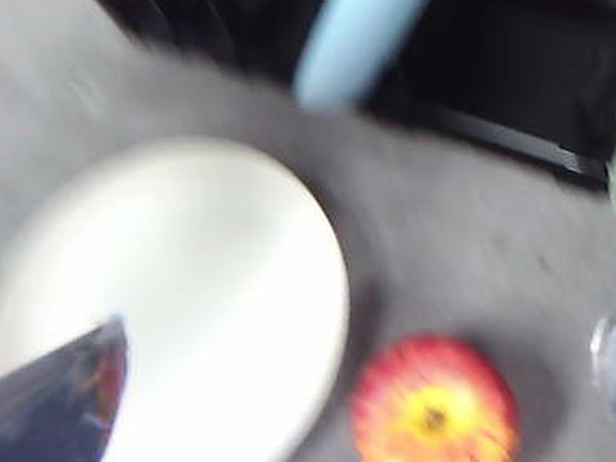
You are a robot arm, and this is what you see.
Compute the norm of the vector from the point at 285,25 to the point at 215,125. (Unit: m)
roughly 0.078 metres

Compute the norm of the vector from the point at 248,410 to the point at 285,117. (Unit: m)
roughly 0.173 metres

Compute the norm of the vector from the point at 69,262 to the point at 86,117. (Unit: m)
roughly 0.112 metres

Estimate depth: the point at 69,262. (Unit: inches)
Maybe 16.9 inches.

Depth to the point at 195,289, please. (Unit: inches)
Looks like 16.2 inches.

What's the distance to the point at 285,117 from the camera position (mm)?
Estimated at 444 millimetres.

